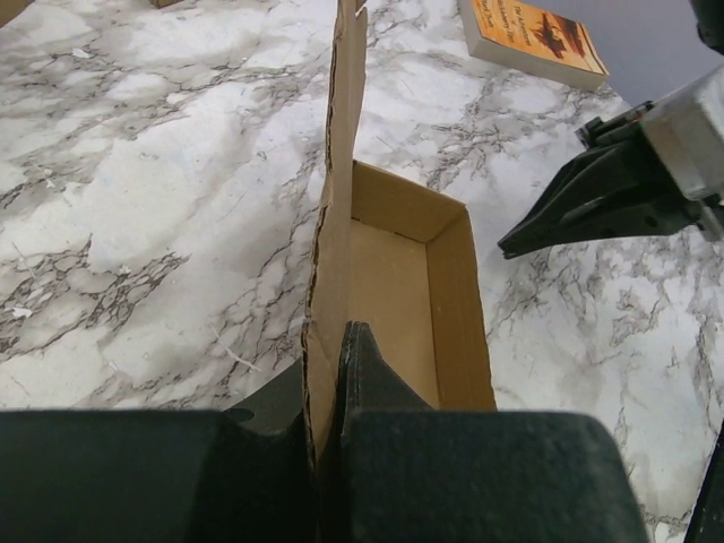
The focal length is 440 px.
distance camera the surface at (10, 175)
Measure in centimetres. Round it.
It's about 27 cm away.

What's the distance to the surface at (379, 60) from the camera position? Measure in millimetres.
Depth: 435 mm.

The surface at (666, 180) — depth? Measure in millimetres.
Around 227 mm.

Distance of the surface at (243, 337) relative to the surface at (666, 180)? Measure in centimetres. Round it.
Close to 25 cm.

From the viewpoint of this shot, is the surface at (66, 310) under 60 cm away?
Yes

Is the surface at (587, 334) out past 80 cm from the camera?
No

